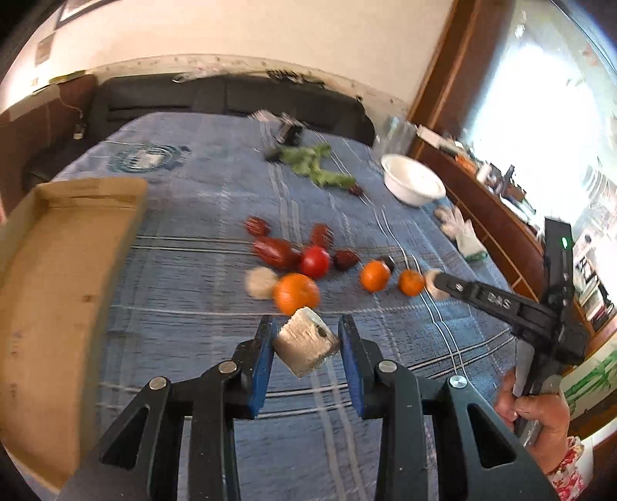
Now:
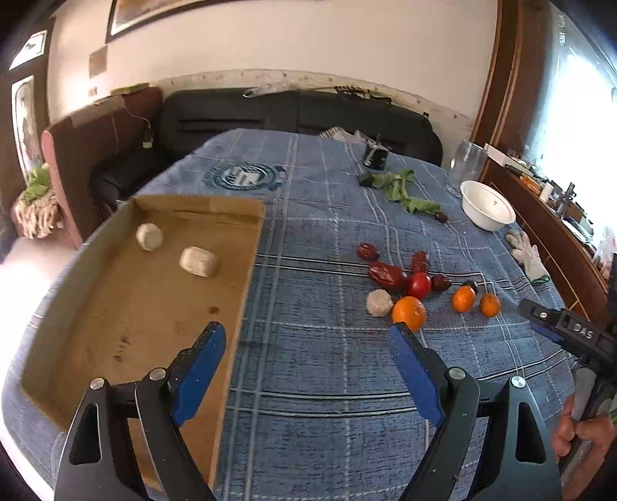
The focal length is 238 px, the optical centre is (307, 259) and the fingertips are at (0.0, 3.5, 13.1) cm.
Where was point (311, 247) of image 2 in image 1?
[194, 225]
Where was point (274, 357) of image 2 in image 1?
[138, 348]
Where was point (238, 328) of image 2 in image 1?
[95, 316]
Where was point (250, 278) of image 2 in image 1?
[120, 262]
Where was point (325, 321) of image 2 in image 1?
[196, 306]
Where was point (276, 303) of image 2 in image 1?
[146, 287]
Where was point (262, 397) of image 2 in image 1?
[126, 394]
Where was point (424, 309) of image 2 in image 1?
[317, 288]
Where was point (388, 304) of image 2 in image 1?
[269, 284]
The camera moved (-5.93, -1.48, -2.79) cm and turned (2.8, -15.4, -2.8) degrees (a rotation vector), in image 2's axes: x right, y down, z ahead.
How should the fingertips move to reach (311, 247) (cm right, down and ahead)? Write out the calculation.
Same point in image 1: (194, 225)
Lens distortion: too large to triangulate
Depth by eye ≈ 29.1 cm
Right of the camera = (x - centre x) * depth / focal length = (311 - 307) * 29.1 / 238 = 0.5 cm
Down from the camera = (y - centre y) * depth / focal length = (247 - 259) * 29.1 / 238 = -1.5 cm
Offset = (right, down, depth) - fingertips = (0.5, -1.5, 29.1) - (0.0, 3.5, 13.1) = (0.5, -5.0, 16.0) cm
Is that point where the fingertips would close? no
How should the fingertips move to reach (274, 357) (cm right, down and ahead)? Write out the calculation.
Same point in image 1: (138, 348)
Lens distortion: too large to triangulate
Depth by eye ≈ 18.5 cm
Right of the camera ≈ -2.8 cm
Down from the camera ≈ 8.2 cm
Offset = (right, down, depth) - fingertips = (-2.8, 8.2, 18.5) - (0.0, 3.5, 13.1) = (-2.8, 4.7, 5.4) cm
Is that point where the fingertips would close? no
